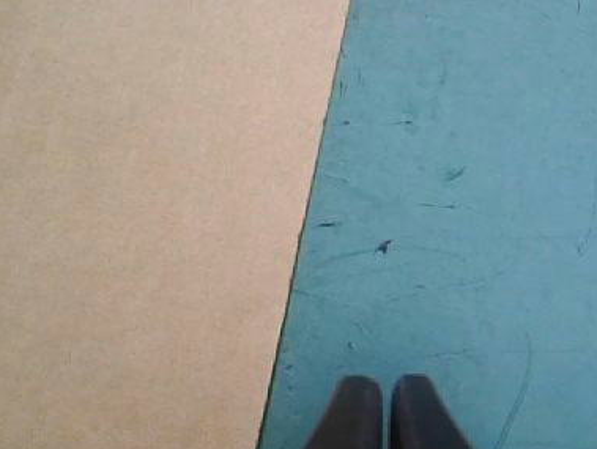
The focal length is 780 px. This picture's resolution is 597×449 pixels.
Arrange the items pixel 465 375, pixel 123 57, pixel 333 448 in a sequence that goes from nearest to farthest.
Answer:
pixel 333 448, pixel 465 375, pixel 123 57

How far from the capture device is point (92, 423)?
0.777ft

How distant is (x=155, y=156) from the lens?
0.254 meters

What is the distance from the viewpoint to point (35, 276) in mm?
248

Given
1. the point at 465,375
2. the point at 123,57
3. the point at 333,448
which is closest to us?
the point at 333,448

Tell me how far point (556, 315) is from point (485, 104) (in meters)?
0.072

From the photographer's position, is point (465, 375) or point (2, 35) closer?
point (465, 375)

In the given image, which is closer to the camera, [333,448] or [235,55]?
[333,448]

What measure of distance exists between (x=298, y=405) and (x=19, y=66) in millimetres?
142

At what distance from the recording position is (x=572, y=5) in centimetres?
25.6

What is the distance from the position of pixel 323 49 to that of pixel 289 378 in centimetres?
10.8

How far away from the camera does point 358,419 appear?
102 millimetres

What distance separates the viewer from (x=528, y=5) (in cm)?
25.7

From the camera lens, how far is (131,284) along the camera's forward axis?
9.67 inches

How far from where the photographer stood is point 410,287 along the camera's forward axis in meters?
0.239

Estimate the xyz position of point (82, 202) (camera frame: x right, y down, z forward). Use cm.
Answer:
(-6.7, -0.7, 25.3)

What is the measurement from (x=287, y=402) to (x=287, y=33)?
120 mm

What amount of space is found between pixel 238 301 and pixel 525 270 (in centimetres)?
8.9

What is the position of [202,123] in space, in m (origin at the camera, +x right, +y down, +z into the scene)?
(-0.031, -0.033, 0.256)

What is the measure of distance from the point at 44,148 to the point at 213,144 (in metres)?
0.053

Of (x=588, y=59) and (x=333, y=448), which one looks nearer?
(x=333, y=448)

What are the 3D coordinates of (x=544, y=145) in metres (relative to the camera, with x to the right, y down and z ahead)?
(0.079, -0.026, 0.246)

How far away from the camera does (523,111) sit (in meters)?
0.249
